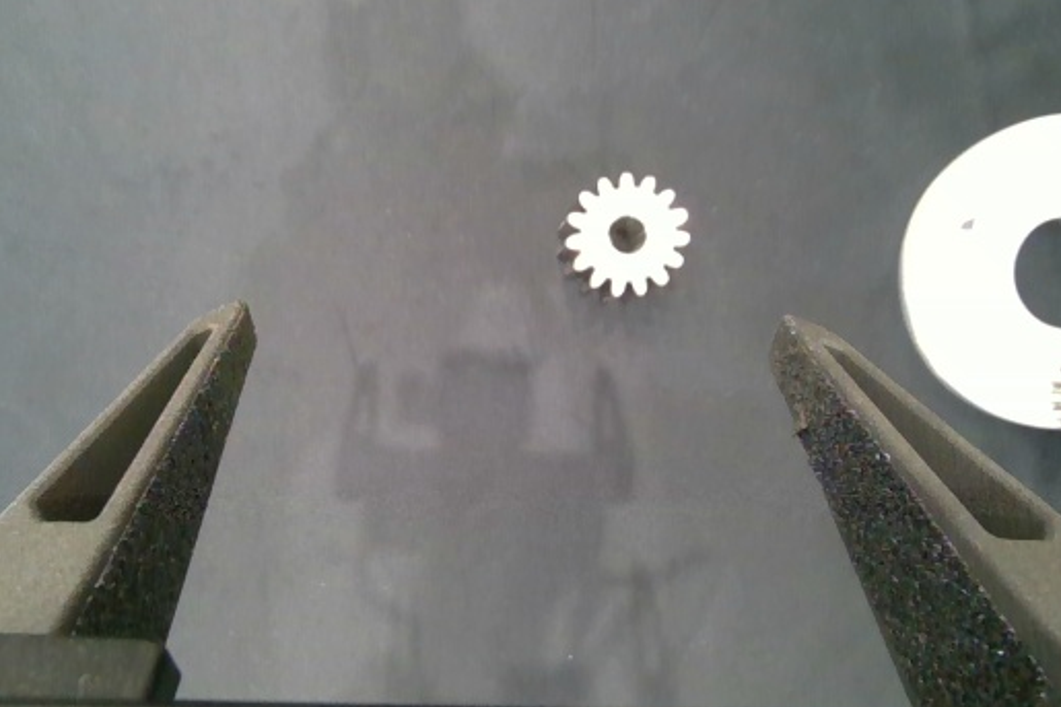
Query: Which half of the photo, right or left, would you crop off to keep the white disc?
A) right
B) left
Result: B
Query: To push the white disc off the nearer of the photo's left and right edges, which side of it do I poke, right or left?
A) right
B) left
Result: B
